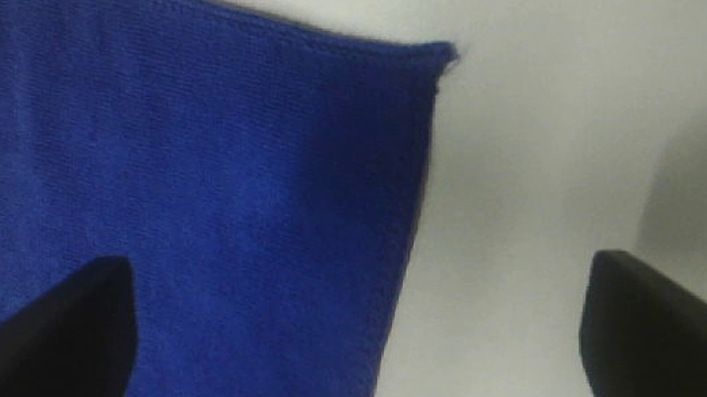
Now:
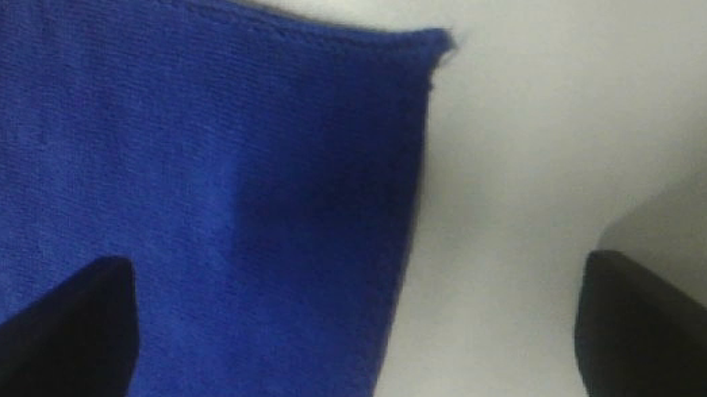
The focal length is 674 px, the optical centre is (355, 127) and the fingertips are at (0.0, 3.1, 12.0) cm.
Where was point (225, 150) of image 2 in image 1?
[256, 145]
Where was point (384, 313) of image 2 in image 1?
[392, 286]
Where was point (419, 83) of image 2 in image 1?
[427, 87]
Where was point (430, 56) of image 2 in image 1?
[437, 64]
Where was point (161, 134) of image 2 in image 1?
[200, 132]
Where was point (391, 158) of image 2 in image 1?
[401, 152]
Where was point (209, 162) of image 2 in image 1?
[242, 156]
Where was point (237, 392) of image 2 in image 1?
[260, 360]
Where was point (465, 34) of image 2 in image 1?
[468, 46]
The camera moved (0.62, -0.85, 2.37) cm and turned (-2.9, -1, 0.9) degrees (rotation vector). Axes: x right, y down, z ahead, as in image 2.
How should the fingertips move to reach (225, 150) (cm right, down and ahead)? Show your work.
In image 1: (256, 145)
Lens distortion: small
Corrected for the turn = (256, 145) rotated by (2.9, 1, -0.9) degrees = (268, 112)
Disparity in x = 268 - 225 = 43 px
Pixels from centre = 268 - 355 = -87 px
Depth = (focal length · move right - pixels from centre · move ahead) / disparity = (674 · 0.62 - (-87) · 2.37) / 43 = (417.88 - (-206.19)) / 43 = 624.07 / 43 = 14.5 cm
Right of the camera = (x - centre x) · depth / focal length = (225 - 355) · 14.5 / 674 = -2.8 cm
Down from the camera = (y - centre y) · depth / focal length = (150 - 127) · 14.5 / 674 = 0.5 cm
From the fingertips = (right, down, depth) - fingertips = (-2.8, 0.5, 14.5) - (0.0, 3.1, 12.0) = (-2.8, -2.6, 2.5) cm
If I closed now, would that point be between the fingertips? no
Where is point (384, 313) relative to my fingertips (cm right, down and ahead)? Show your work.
In image 1: (392, 286)
Lens distortion: small
Corrected for the turn = (392, 286) rotated by (2.9, 1, -0.9) degrees = (406, 250)
Disparity in y = 250 - 313 = -63 px
Pixels from centre = 250 - 127 = 123 px
Depth = (focal length · move down - pixels from centre · move ahead) / disparity = (674 · (-0.85) - 123 · 2.37) / (-63) = (-572.9 - 291.51) / (-63) = -864.41 / (-63) = 13.7 cm
Right of the camera = (x - centre x) · depth / focal length = (384 - 355) · 13.7 / 674 = 0.6 cm
Down from the camera = (y - centre y) · depth / focal length = (313 - 127) · 13.7 / 674 = 3.8 cm
From the fingertips = (right, down, depth) - fingertips = (0.6, 3.8, 13.7) - (0.0, 3.1, 12.0) = (0.6, 0.7, 1.7) cm
If I closed now, would that point be between the fingertips? maybe
